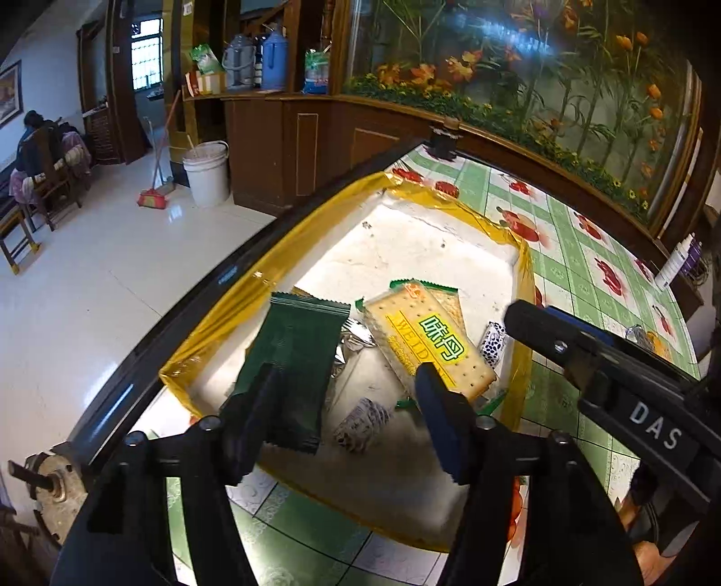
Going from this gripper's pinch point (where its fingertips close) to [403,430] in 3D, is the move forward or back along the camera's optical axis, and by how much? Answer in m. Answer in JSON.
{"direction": "forward", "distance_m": 0.026}

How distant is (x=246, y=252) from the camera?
0.829ft

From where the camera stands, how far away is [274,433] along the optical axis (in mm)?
115

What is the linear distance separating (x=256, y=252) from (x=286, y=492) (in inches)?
7.99

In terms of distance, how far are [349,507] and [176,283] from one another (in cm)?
138.0

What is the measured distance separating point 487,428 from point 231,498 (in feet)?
0.457

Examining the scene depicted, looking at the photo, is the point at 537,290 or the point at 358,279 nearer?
the point at 358,279

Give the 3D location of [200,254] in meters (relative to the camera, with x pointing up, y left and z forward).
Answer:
(0.226, 0.791, 1.345)

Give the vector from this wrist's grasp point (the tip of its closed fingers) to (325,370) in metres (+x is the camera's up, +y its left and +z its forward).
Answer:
(-0.004, 0.011, 0.011)

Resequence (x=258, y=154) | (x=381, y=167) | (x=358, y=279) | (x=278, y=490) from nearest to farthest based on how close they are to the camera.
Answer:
(x=278, y=490) → (x=358, y=279) → (x=381, y=167) → (x=258, y=154)

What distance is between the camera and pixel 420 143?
538mm

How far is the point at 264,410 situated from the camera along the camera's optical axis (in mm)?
91

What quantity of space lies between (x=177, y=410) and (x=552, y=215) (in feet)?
2.063

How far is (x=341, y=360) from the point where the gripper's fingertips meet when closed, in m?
0.037

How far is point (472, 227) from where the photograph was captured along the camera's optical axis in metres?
0.282

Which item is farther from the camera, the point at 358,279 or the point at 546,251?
the point at 546,251

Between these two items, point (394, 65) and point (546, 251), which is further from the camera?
point (394, 65)

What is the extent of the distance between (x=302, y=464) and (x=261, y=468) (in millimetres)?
43

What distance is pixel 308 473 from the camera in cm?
13.3

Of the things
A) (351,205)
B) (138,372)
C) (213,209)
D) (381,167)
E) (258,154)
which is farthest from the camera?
(213,209)

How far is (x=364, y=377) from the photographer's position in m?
0.179

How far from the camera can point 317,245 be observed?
0.768 ft

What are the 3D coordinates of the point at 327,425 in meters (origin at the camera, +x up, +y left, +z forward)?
(-0.078, 0.011, 0.155)

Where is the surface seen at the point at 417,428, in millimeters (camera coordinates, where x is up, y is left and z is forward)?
(-84, -45, 158)

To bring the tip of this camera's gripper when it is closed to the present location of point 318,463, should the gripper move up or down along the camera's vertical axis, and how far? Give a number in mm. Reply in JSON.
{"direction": "down", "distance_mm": 61}

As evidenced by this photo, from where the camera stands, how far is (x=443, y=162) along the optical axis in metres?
0.491

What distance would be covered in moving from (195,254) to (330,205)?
138.1 cm
